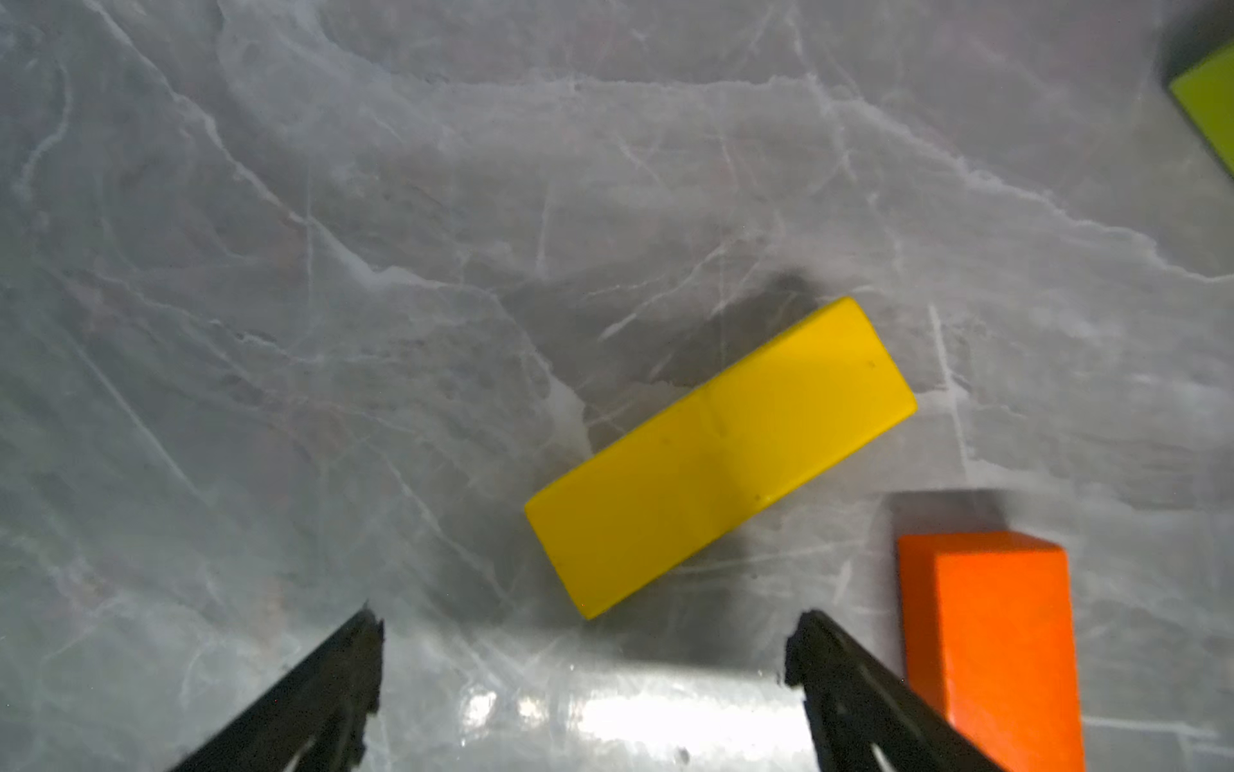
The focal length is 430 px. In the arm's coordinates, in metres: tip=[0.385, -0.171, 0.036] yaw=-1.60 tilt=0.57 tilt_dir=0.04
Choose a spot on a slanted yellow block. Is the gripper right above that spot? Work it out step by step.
Slanted yellow block: at (720, 453)
Where the gripper would land: (597, 621)
Gap right in the picture ≈ 0.029 m
Gap up in the picture ≈ 0.036 m
Picture right, in the arm's axes = (cos(yaw), sin(yaw)) = (cos(-1.60), sin(-1.60)) = (-0.029, -1.000)
Picture up, in the arm's axes = (-sin(yaw), cos(yaw)) = (1.000, -0.029)
Move = gap right · picture right + gap up · picture up = 0.029 · (-0.029, -1.000) + 0.036 · (1.000, -0.029) = (0.035, -0.030) m
New position = tip + move = (0.385, -0.171) + (0.035, -0.030) = (0.420, -0.201) m
Length of the move = √(0.035² + (-0.030)²) = 0.046 m
Lined up (within 0.02 m)? 0.046 ≥ 0.02, so no
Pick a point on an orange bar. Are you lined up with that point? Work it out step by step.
Orange bar: at (988, 635)
Where the gripper would land: (597, 621)
Gap right in the picture ≈ 0.087 m
Gap up in the picture ≈ -0.001 m
Picture right, in the arm's axes = (cos(yaw), sin(yaw)) = (cos(-1.60), sin(-1.60)) = (-0.029, -1.000)
Picture up, in the arm's axes = (-sin(yaw), cos(yaw)) = (1.000, -0.029)
Move = gap right · picture right + gap up · picture up = 0.087 · (-0.029, -1.000) + (-0.001) · (1.000, -0.029) = (-0.004, -0.087) m
New position = tip + move = (0.385, -0.171) + (-0.004, -0.087) = (0.381, -0.258) m
Length of the move = √((-0.004)² + (-0.087)²) = 0.087 m
Lined up (within 0.02 m)? 0.087 ≥ 0.02, so no
